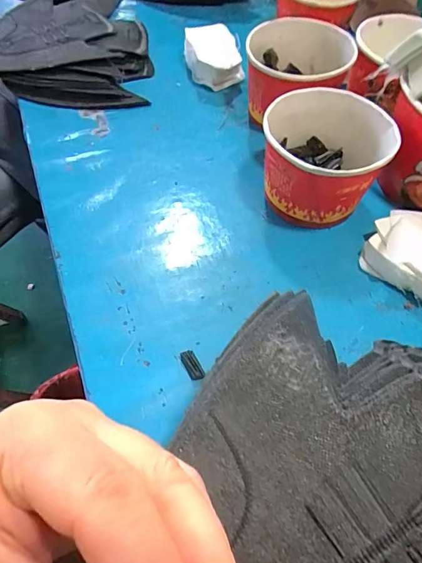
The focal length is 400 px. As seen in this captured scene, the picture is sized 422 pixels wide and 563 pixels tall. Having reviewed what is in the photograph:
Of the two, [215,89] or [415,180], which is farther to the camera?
[215,89]

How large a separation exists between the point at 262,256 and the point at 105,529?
30.8 cm

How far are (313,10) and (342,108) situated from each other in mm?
212

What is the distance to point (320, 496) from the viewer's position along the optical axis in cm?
17.3

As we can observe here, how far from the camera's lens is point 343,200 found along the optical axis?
1.216 ft

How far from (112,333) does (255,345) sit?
0.545 ft

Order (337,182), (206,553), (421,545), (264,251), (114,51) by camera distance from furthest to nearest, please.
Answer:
1. (114,51)
2. (264,251)
3. (337,182)
4. (421,545)
5. (206,553)

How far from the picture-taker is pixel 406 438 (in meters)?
0.182

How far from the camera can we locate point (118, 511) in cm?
9.9

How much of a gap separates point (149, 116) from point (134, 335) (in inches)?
11.32

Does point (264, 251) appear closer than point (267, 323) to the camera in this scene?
No

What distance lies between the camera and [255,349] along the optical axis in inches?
8.03

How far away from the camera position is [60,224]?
1.277 ft

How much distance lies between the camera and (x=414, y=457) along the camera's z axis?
17.9cm

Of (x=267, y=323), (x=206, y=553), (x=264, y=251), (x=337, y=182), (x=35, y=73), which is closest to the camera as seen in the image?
(x=206, y=553)

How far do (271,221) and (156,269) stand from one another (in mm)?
128

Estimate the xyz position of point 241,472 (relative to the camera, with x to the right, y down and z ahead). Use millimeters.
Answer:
(14, 84, 179)

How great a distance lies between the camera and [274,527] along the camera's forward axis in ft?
0.552

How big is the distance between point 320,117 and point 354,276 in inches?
6.54

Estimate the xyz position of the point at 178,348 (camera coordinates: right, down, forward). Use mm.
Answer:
(-27, 55, 330)

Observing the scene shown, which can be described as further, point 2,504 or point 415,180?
point 415,180

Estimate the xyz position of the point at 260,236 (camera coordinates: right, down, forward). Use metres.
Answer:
(0.048, -0.044, 0.395)

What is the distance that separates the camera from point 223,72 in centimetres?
51.9
